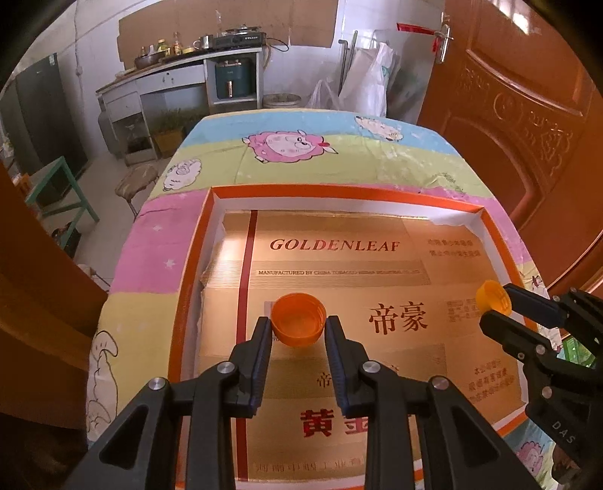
1. How wide is the orange bottle cap seen at (298,315), for grasping purposes?
about 29 mm
2. Tell me the distance between the orange bottle cap seen at (298,315) and the shallow orange-rimmed box seen at (273,196).
about 119 mm
3. Range to the orange bottle cap seen at (298,315)?
about 123 mm
